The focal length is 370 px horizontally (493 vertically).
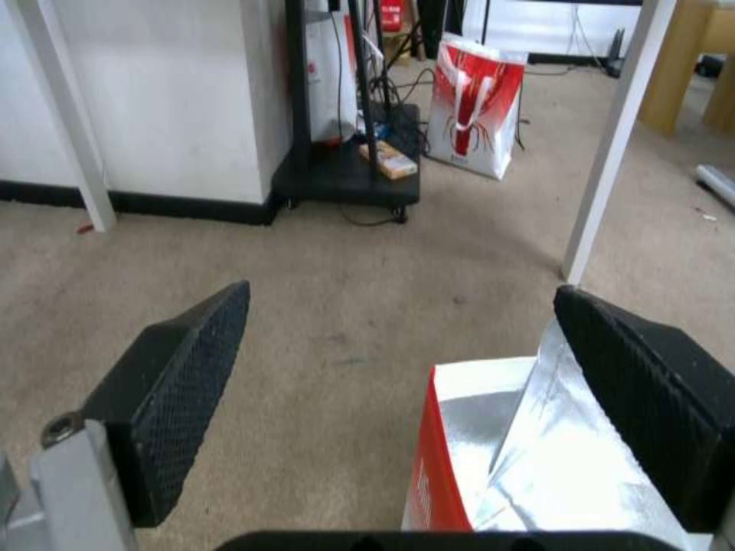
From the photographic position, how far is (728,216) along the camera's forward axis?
111.7cm

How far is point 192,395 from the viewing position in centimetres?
8.1

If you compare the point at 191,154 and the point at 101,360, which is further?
the point at 191,154

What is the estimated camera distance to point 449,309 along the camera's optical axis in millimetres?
809

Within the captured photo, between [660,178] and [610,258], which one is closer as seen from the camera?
[610,258]

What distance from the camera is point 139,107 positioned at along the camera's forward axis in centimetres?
90.8

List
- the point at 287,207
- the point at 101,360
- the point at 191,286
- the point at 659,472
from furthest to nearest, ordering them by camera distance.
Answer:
the point at 287,207
the point at 191,286
the point at 101,360
the point at 659,472

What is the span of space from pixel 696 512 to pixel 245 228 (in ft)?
3.350

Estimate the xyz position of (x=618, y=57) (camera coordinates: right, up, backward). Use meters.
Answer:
(1.723, 1.147, -2.488)

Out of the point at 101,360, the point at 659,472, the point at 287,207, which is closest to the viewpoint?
the point at 659,472

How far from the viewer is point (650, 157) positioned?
1.439 m

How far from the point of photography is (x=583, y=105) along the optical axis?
1.895m

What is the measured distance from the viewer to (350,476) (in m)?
0.546

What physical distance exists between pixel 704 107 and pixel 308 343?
7.866 feet

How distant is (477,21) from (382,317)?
91.58 inches

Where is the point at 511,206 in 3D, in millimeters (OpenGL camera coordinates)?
(446, 171, -1135)

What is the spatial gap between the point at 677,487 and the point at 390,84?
1.451 meters

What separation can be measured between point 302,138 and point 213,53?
0.878 ft

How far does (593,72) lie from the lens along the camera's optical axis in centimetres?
240.0

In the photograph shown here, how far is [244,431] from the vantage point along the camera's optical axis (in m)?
0.598

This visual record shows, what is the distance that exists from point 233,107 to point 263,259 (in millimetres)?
283

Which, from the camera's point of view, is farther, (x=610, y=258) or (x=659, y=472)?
(x=610, y=258)

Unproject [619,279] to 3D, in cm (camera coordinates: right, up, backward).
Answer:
(61.7, 0.1, -89.0)
